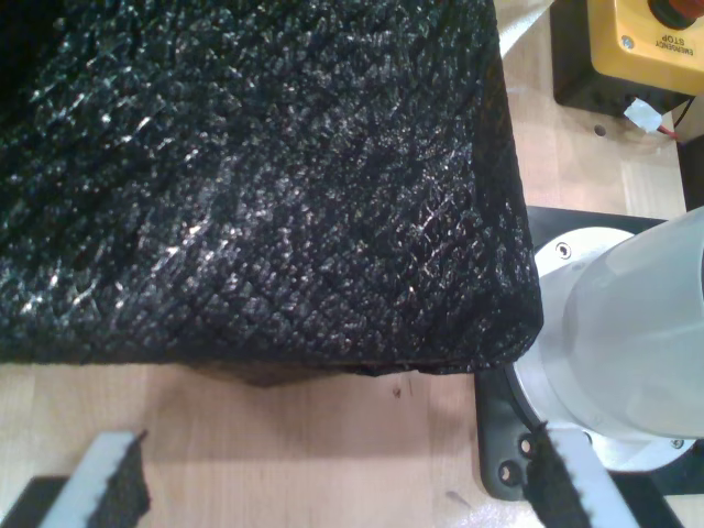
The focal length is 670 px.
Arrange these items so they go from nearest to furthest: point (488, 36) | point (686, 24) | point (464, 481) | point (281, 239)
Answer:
point (281, 239), point (488, 36), point (464, 481), point (686, 24)

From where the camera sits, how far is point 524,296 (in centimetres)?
23.8

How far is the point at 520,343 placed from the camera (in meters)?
0.233

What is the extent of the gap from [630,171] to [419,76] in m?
0.192

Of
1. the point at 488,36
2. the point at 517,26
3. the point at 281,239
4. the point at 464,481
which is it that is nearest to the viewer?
the point at 281,239

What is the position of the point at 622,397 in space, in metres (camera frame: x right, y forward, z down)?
(0.108, 0.272, 0.052)

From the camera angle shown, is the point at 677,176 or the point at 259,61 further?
the point at 677,176

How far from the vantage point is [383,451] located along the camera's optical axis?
30.2 cm

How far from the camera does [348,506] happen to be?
0.958 ft

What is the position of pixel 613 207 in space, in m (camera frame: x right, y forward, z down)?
(0.145, 0.377, -0.034)

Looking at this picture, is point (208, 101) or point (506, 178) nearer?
point (208, 101)

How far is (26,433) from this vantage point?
0.262 meters

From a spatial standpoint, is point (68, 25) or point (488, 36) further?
point (488, 36)

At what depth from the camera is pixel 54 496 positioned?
11.0 cm

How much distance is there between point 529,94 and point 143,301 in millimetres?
266

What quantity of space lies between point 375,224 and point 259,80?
2.47 inches

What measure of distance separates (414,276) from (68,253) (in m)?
0.105

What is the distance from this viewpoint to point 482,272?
0.232 metres

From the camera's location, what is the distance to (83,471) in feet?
0.370

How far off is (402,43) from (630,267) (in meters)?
0.136

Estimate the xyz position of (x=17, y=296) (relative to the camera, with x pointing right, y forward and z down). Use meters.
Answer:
(-0.093, 0.187, 0.008)

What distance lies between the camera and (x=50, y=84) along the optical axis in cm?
20.6

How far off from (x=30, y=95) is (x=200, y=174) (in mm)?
55
